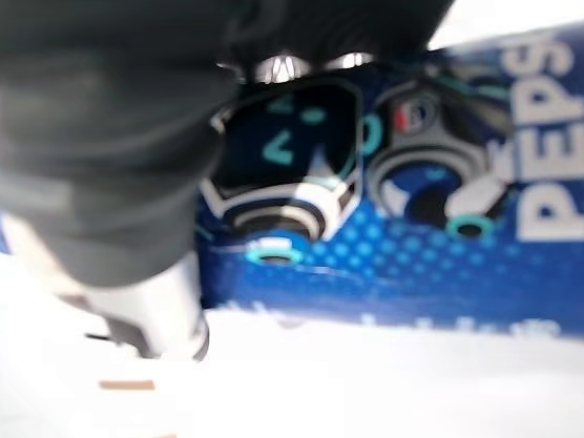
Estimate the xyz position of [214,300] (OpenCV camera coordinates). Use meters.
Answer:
(-0.021, 0.022, 0.085)

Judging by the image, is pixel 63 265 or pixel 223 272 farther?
pixel 223 272

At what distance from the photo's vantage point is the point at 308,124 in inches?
2.96

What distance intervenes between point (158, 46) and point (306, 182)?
0.04 m

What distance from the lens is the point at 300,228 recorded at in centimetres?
7.4

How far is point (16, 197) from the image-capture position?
5.3cm

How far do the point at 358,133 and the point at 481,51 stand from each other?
0.03m

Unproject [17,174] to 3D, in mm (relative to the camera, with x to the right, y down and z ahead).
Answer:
(-46, -7, 52)

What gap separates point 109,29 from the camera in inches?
1.64

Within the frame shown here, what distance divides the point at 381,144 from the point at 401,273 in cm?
2.7

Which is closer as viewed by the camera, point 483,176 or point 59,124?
point 59,124

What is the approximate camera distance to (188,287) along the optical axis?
75 millimetres

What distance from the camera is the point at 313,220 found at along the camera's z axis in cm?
7.2

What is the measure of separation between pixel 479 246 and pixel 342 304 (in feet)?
0.09

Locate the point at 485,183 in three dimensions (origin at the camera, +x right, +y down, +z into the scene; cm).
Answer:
(3.6, -0.6, 6.6)

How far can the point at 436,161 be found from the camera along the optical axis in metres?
0.07

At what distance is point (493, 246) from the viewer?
0.07m

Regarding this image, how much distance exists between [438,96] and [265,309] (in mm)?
60

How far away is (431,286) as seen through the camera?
67mm
